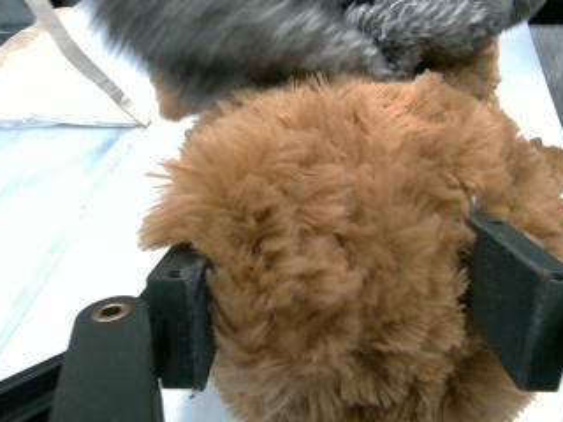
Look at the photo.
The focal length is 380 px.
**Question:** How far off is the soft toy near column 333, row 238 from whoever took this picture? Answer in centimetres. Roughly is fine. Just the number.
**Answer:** 7

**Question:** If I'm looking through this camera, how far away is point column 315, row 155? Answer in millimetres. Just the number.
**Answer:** 78

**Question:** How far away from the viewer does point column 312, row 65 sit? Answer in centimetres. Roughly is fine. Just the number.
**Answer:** 12

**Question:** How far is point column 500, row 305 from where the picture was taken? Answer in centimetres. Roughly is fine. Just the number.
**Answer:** 7

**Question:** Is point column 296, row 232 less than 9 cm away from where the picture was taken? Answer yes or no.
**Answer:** Yes

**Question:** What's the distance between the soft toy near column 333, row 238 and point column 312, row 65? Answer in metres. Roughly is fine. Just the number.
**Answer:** 0.07

